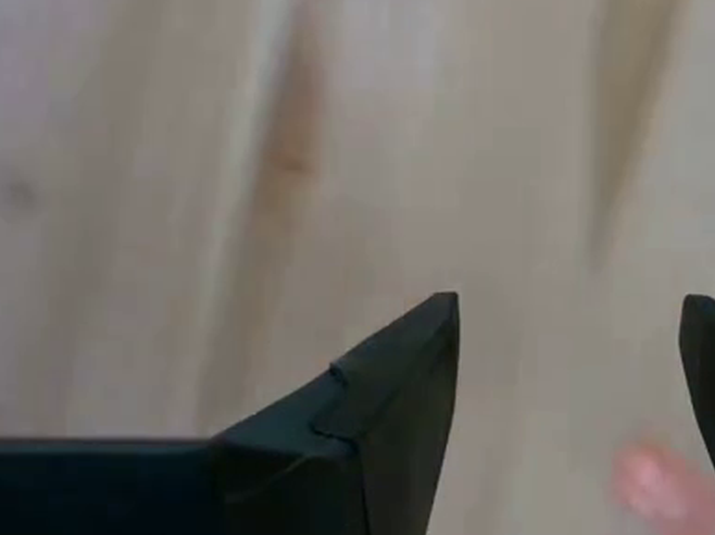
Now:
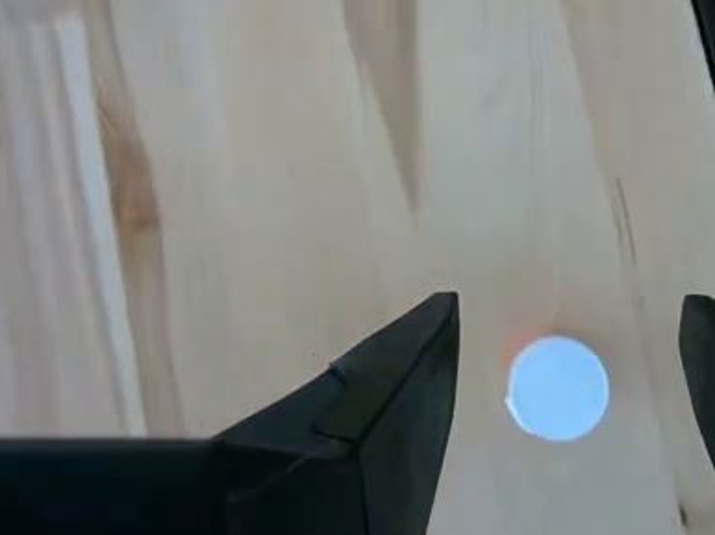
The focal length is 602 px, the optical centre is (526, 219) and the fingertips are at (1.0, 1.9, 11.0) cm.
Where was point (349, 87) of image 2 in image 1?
[579, 98]
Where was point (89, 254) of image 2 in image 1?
[211, 170]
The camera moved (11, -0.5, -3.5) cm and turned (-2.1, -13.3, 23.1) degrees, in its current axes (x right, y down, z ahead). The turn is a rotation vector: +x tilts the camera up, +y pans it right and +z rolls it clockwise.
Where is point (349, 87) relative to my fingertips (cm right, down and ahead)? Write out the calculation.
In image 1: (579, 98)
Lens distortion: small
Corrected for the turn = (579, 98) rotated by (2.1, 13.3, -23.1) degrees = (662, 30)
Disparity in x = 662 - 349 = 313 px
Pixels from centre = 662 - 526 = 136 px
Depth = (focal length * move right - pixels from centre * move ahead) / disparity = (602 * 11 - 136 * (-3.5)) / 313 = (6622 - (-476)) / 313 = 7098 / 313 = 22.7 cm
Right of the camera = (x - centre x) * depth / focal length = (349 - 526) * 22.7 / 602 = -6.7 cm
Down from the camera = (y - centre y) * depth / focal length = (87 - 219) * 22.7 / 602 = -5.0 cm
Offset = (right, down, depth) - fingertips = (-6.7, -5.0, 22.7) - (1.0, 1.9, 11.0) = (-7.7, -6.9, 11.7) cm
Between the fingers? no
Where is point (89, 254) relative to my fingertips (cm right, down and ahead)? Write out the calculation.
In image 1: (211, 170)
Lens distortion: small
Corrected for the turn = (211, 170) rotated by (2.1, 13.3, -23.1) degrees = (370, 244)
Disparity in x = 370 - 89 = 281 px
Pixels from centre = 370 - 526 = -156 px
Depth = (focal length * move right - pixels from centre * move ahead) / disparity = (602 * 11 - (-156) * (-3.5)) / 281 = (6622 - 546) / 281 = 6076 / 281 = 21.6 cm
Right of the camera ≈ -15.9 cm
Down from the camera ≈ 1.3 cm
Offset = (right, down, depth) - fingertips = (-15.9, 1.3, 21.6) - (1.0, 1.9, 11.0) = (-16.9, -0.6, 10.6) cm
Between the fingers? no
